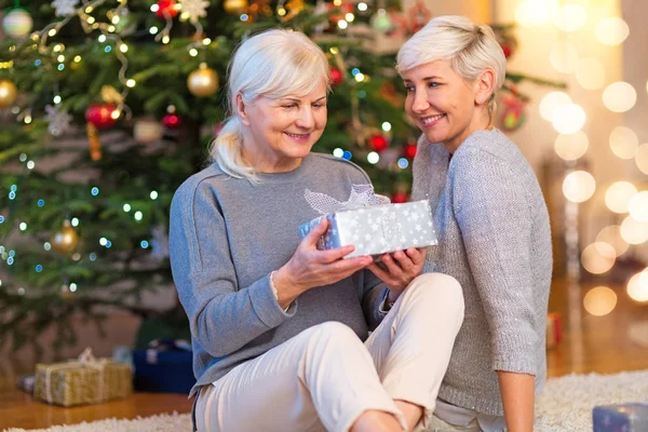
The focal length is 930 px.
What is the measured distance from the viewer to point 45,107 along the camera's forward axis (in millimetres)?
2979

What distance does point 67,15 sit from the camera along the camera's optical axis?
295cm

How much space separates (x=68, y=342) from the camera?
127 inches

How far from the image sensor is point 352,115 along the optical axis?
3021 millimetres

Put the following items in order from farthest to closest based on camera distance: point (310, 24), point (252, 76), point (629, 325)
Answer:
point (629, 325)
point (310, 24)
point (252, 76)

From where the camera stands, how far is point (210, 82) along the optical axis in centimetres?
273

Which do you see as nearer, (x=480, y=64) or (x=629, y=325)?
(x=480, y=64)

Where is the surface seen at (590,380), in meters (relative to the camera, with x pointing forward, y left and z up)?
(2.79, -0.80, -0.50)

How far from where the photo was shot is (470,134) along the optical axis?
1856mm

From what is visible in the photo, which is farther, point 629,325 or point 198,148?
point 629,325

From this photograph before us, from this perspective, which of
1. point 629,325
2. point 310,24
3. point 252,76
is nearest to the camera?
point 252,76

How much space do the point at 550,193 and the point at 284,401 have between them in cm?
502

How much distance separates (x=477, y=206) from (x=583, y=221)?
4.80 meters

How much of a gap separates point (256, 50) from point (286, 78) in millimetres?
86

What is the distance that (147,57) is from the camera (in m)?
2.80

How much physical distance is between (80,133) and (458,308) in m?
2.04

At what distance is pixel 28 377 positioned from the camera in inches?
123

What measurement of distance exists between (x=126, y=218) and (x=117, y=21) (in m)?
0.61

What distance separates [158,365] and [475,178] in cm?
160

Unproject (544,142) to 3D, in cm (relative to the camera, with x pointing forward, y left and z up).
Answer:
(643, -153, 51)

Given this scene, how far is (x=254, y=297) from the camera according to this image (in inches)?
62.8

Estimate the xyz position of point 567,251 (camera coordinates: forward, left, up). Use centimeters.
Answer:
(621, -163, -24)

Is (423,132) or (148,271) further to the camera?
(148,271)
